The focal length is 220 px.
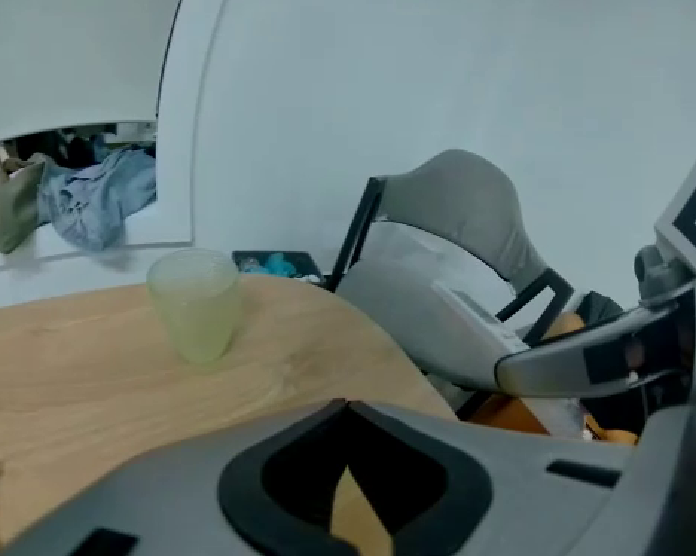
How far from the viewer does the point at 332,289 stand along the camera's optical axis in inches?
18.60

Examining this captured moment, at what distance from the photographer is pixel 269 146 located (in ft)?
1.955

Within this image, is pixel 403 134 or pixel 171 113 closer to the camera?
pixel 171 113

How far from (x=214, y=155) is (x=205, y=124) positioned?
0.087 meters

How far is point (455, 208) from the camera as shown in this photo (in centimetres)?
63.2

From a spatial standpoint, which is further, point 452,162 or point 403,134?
point 403,134

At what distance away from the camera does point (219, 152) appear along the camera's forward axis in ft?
1.744

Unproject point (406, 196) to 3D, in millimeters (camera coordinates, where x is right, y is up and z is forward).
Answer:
(157, 219, 583)

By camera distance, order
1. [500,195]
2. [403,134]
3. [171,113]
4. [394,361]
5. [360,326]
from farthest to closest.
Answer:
[403,134], [500,195], [171,113], [360,326], [394,361]

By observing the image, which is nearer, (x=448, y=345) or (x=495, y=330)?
(x=495, y=330)

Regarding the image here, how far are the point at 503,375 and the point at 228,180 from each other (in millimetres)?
734

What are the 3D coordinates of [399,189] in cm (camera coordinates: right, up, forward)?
(13.0, 22.8, 55.3)

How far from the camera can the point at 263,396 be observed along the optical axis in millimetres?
198

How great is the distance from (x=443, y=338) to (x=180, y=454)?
1.294 feet

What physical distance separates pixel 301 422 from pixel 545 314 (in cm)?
57.1

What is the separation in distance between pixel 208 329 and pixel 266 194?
1.977 ft

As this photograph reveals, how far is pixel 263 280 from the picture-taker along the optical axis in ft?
1.118

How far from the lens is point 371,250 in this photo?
1.117 metres

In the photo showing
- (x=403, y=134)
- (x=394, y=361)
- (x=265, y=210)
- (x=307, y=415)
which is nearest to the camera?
(x=307, y=415)

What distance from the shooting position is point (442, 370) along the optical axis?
0.327 metres

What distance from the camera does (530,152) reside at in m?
0.693

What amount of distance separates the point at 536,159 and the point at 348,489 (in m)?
1.119

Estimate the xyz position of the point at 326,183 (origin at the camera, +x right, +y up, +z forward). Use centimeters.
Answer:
(-7.6, 33.5, 76.9)
